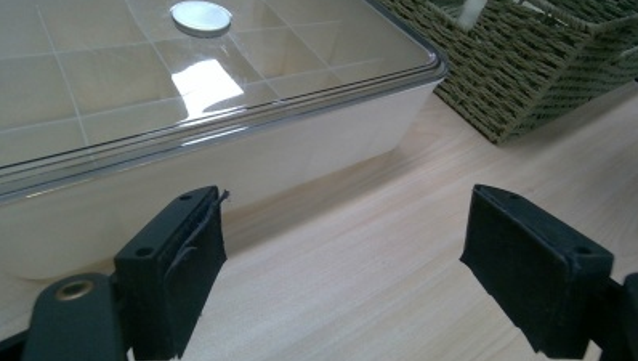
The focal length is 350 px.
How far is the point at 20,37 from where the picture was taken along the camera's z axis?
22.0cm

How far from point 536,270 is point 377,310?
145mm

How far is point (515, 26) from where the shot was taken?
0.973 ft

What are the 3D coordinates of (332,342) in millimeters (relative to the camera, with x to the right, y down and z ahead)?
(7, 87, 186)

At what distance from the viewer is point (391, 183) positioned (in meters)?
0.27

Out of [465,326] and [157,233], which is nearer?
[157,233]

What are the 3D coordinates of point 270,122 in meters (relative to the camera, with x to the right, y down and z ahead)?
(-0.024, -0.028, 0.169)

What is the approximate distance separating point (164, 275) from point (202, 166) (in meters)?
0.11

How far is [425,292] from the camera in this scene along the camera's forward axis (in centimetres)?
21.9

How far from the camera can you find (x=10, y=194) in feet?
0.39

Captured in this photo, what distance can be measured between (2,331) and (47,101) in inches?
5.18

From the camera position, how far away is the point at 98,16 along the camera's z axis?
9.91 inches

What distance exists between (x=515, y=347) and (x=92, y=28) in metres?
0.35

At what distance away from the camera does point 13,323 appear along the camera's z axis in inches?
6.14

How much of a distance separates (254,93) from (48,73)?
0.13m

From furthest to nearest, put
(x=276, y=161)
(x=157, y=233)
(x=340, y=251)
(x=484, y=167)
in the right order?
1. (x=484, y=167)
2. (x=340, y=251)
3. (x=276, y=161)
4. (x=157, y=233)

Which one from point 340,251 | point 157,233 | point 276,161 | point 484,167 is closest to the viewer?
point 157,233

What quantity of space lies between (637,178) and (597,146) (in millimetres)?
47

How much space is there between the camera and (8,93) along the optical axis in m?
0.20

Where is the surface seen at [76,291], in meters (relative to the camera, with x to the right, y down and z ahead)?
(-0.045, 0.020, 0.062)

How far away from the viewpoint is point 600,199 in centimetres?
32.6

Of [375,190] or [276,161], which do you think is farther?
[375,190]

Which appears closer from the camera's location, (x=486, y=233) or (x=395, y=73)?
(x=486, y=233)
